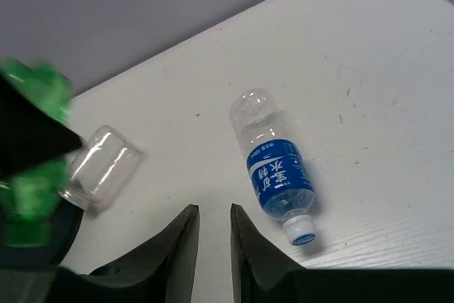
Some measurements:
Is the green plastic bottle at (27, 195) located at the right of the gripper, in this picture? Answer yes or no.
no

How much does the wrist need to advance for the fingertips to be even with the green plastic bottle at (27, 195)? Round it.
3 inches in the pointing direction.

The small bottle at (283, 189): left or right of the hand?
Hmm, right.

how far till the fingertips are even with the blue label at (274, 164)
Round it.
About 6 inches along the axis.

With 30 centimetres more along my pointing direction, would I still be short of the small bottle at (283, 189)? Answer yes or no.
no

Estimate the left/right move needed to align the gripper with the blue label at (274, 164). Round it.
2 inches to the right or so.

